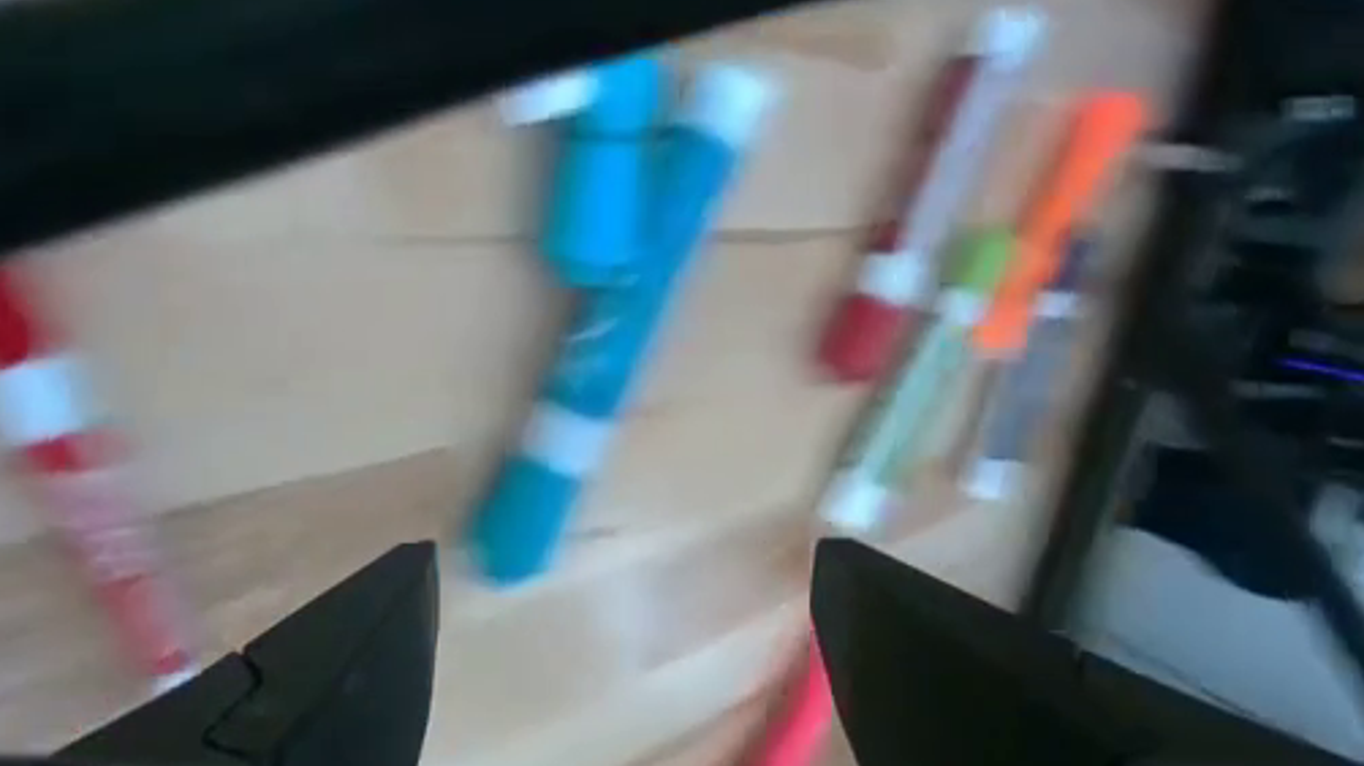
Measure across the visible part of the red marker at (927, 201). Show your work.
Physical size ≈ 12.0 cm
Opposite edges: (844, 381), (1017, 9)
Apparent size = √((1017 − 844)² + (381 − 9)²) = 410 px
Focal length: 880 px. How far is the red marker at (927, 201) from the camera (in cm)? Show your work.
Distance from the camera = focal length × physical size ÷ apparent size = 880 × 12.0 ÷ 410 = 25.8 cm
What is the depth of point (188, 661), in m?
0.159
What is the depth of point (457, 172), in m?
0.163
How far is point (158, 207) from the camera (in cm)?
12.8
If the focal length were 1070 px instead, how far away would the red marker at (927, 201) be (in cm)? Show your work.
Distance from the camera = focal length × physical size ÷ apparent size = 1070 × 12.0 ÷ 410 = 31.3 cm
